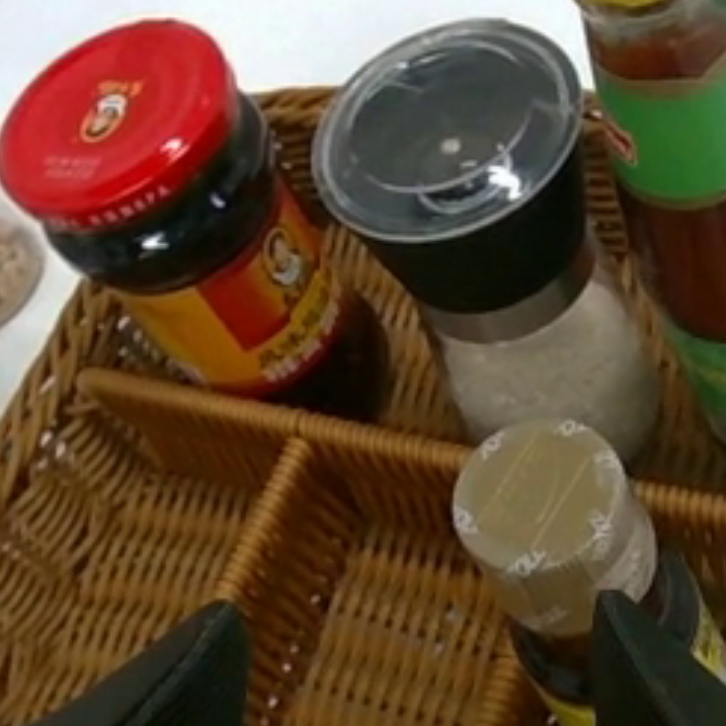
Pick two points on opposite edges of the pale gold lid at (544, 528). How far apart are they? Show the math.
True size ≈ 2.6 cm
Opposite edges: (484, 567), (627, 477)
Apparent size = √((627 − 484)² + (567 − 477)²) = 169 px
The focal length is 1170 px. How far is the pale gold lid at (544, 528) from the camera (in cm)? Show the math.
Depth = focal length × true size ÷ apparent size = 1170 × 2.6 ÷ 169 = 18.0 cm
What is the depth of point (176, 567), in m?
0.387
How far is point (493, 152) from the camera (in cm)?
25.1
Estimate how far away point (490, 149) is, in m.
0.252
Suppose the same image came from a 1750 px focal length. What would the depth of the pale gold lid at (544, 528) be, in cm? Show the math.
Depth = focal length × true size ÷ apparent size = 1750 × 2.6 ÷ 169 = 26.9 cm
